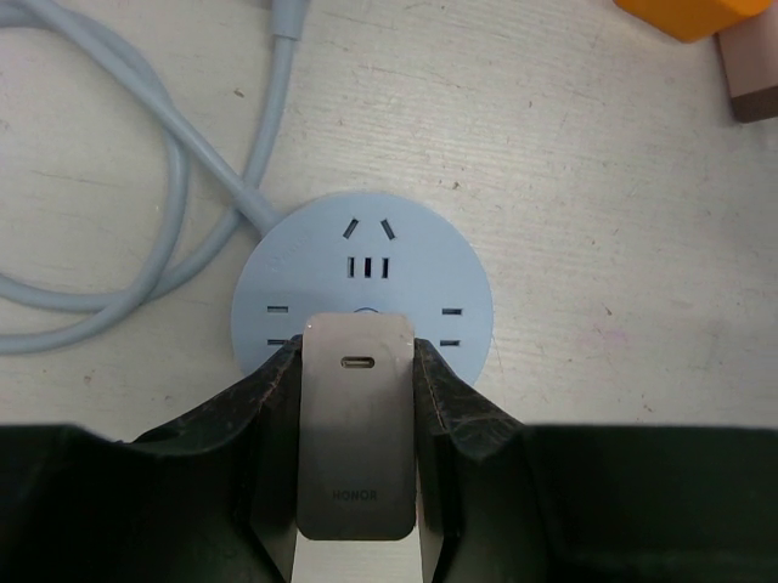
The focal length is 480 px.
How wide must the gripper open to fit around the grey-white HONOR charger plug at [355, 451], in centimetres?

roughly 2.8 cm

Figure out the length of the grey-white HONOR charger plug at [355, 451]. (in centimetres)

About 5.4 cm.

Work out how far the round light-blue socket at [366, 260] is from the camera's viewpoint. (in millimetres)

Approximately 177 mm.

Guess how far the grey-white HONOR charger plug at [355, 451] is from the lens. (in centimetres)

Approximately 11.4 cm.

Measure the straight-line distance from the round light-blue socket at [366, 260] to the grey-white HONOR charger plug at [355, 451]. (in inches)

I get 3.2 in.

